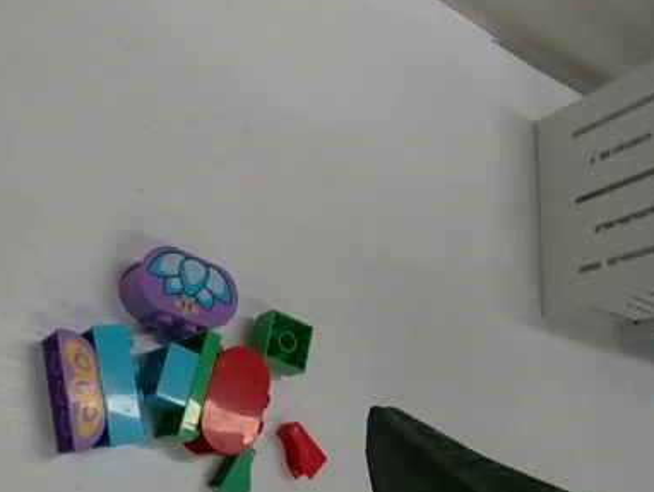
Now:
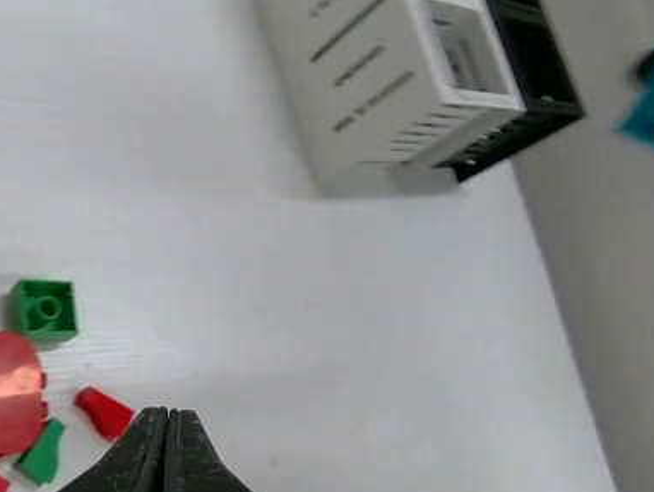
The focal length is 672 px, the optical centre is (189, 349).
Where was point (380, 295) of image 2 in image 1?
[574, 440]
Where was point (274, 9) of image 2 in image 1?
[551, 146]
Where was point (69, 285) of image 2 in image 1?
[310, 329]
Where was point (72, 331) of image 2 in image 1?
[300, 369]
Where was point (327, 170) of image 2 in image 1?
[559, 305]
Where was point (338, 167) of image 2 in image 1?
[571, 305]
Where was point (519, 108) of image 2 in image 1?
out of view
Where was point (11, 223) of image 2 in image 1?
[274, 261]
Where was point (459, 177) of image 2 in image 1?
out of view
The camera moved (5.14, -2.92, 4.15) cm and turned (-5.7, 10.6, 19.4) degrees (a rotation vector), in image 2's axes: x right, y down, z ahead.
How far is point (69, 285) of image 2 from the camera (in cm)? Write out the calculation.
In image 1: (310, 329)
Lens distortion: small
With the camera's turn undone = (310, 329) rotated by (5.7, -10.6, -19.4) degrees = (163, 245)
Shift in x = 163 - 69 = 94 px
Pixels from centre = 163 - 189 = -26 px
Depth = (focal length * move right - pixels from centre * move ahead) / shift = (672 * 5.14 - (-26) * 4.15) / 94 = (3454.08 - (-107.9)) / 94 = 3561.98 / 94 = 37.9 cm
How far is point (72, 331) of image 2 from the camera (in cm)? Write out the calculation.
In image 1: (300, 369)
Lens distortion: small
With the camera's turn undone = (300, 369) rotated by (5.7, -10.6, -19.4) degrees = (166, 286)
Shift in x = 166 - 72 = 94 px
Pixels from centre = 166 - 189 = -23 px
Depth = (focal length * move right - pixels from centre * move ahead) / shift = (672 * 5.14 - (-23) * 4.15) / 94 = (3454.08 - (-95.45)) / 94 = 3549.53 / 94 = 37.8 cm
